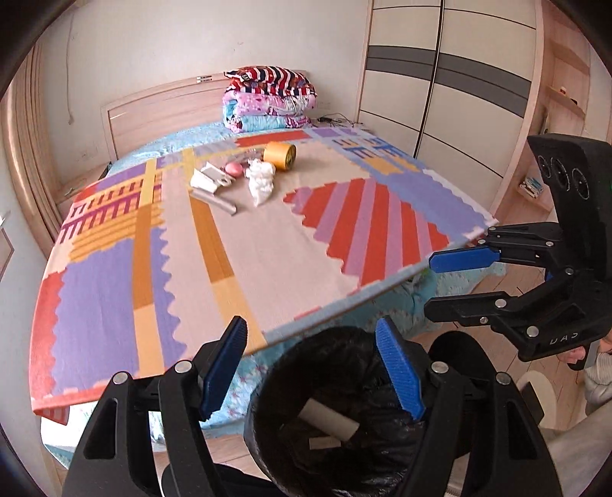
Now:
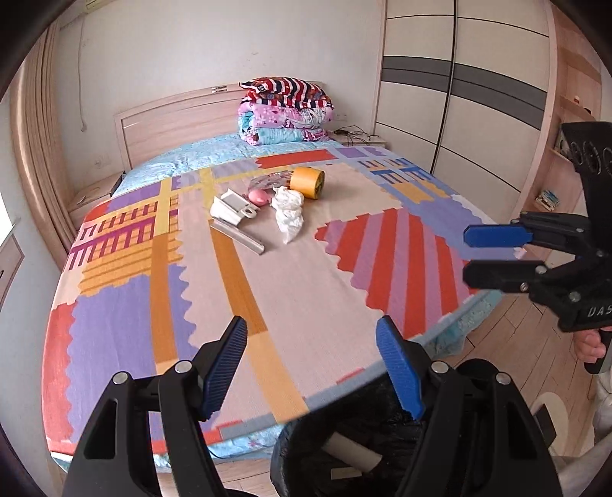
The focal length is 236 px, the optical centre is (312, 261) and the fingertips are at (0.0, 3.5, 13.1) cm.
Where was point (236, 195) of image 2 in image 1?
[214, 168]
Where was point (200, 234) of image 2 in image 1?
[180, 202]
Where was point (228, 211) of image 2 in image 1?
[206, 181]
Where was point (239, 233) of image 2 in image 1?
[215, 198]
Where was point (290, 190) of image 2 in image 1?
[263, 162]
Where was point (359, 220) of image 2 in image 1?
[327, 187]
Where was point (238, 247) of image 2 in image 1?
[213, 211]
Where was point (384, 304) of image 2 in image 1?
[345, 255]
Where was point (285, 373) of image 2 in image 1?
[248, 311]
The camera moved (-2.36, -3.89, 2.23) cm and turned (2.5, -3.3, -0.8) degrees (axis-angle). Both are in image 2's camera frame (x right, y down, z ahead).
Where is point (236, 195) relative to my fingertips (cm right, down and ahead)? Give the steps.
Match in image 1: (214, 168)
Lens distortion: too large to triangulate
Depth by eye ~ 31.9 cm
Right of the camera ~ -11.0 cm
Down from the camera ~ -9.5 cm
From the fingertips = (right, down, depth) - fingertips = (-11.0, -9.5, 31.9) - (0.0, 3.5, 13.1) = (-11.0, -13.0, 18.8) cm
Would closing now pinch that exact spot? no
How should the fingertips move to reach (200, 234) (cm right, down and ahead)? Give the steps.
Match in image 1: (180, 202)
Lens distortion: too large to triangulate
Depth by eye ~ 29.0 cm
Right of the camera ~ -15.1 cm
Down from the camera ~ -3.7 cm
From the fingertips = (right, down, depth) - fingertips = (-15.1, -3.7, 29.0) - (0.0, 3.5, 13.1) = (-15.1, -7.2, 15.9) cm
Would closing now pinch that exact spot? no
